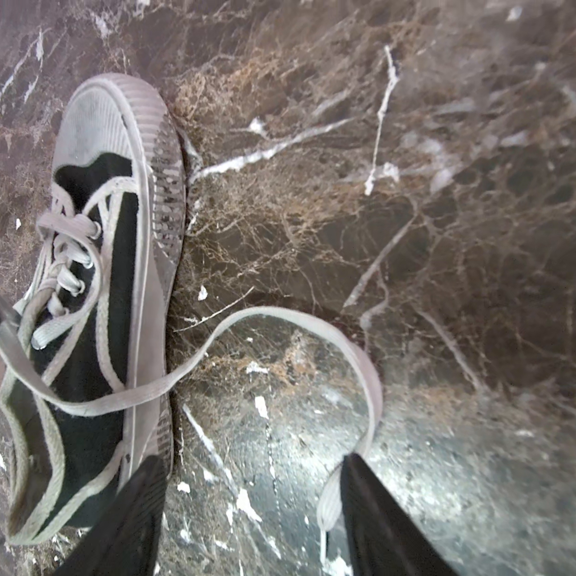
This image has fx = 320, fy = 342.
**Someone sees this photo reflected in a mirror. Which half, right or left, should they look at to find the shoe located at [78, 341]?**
Right

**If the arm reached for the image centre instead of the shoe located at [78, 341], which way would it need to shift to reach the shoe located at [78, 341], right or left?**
Left

